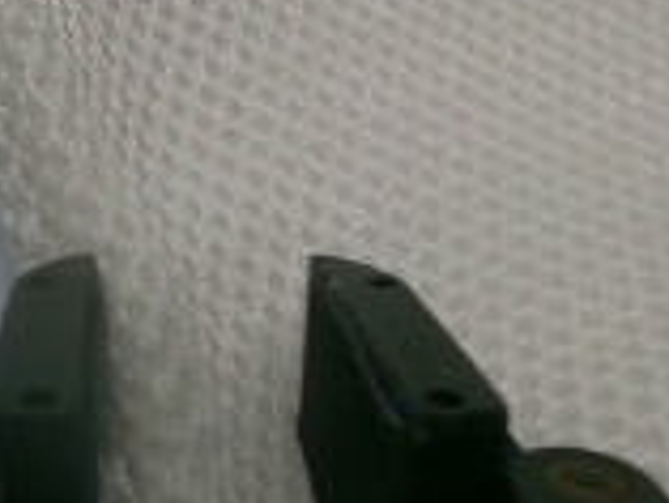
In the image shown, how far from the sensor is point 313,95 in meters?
0.14

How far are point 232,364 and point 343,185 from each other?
37mm

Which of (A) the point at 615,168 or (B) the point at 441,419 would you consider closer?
(B) the point at 441,419

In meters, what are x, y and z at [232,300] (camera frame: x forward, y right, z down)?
(0.111, -0.012, 0.006)

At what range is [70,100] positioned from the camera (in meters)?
0.10

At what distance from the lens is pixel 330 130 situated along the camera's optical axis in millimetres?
136

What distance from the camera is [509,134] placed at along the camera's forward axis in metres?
0.15

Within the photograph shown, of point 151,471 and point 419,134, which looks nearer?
point 151,471

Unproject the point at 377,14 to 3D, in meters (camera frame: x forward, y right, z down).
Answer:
(0.150, 0.006, -0.037)

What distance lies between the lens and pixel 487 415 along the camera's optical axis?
7.5cm

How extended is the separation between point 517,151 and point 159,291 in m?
0.07

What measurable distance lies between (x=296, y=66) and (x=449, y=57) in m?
0.03

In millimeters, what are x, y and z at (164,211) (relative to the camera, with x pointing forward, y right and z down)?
(113, -21, -5)

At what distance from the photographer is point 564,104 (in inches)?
6.32

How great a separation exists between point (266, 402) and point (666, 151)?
9.2cm

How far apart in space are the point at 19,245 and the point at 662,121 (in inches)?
4.50

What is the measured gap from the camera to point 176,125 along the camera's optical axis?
0.397 feet

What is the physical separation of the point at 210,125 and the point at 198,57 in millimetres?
11

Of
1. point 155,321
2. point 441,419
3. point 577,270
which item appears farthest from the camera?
point 577,270

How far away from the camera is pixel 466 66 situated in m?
0.15

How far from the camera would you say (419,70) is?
0.15 m

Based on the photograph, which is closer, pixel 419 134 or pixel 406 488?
pixel 406 488

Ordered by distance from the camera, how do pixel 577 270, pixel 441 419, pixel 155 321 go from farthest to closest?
pixel 577 270, pixel 155 321, pixel 441 419
